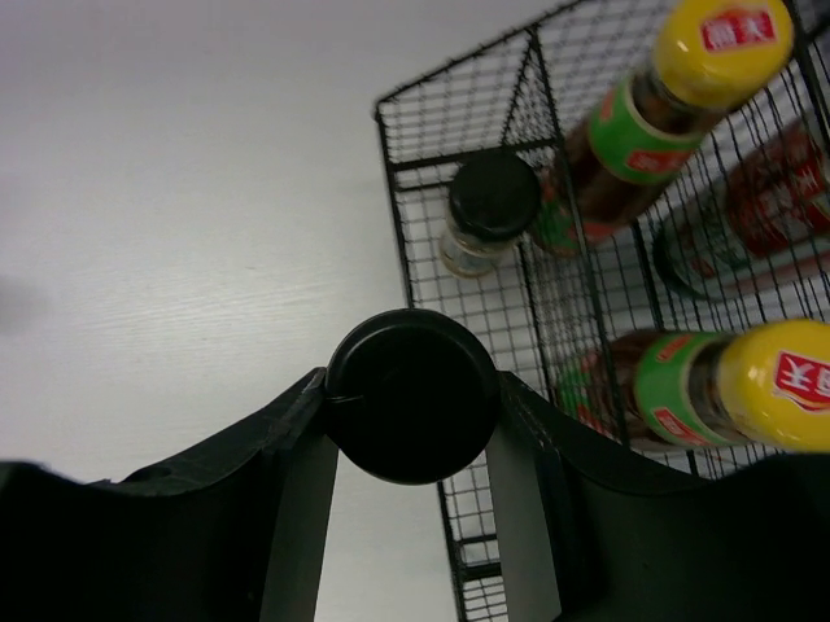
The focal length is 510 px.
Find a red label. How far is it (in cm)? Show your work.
Location: (735, 29)
Edge pixels: (702, 34), (774, 22)
Apparent size = sqrt((774 - 702)^2 + (34 - 22)^2) = 73 px
Real size: about 1.8 cm
Distance = focal length * real size / apparent size = 510 * 1.8 / 73 = 12.6 cm
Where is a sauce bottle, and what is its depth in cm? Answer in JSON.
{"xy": [719, 48], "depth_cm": 13.2}
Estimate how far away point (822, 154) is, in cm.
16.6
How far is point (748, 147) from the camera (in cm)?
36.1
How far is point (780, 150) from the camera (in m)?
0.19
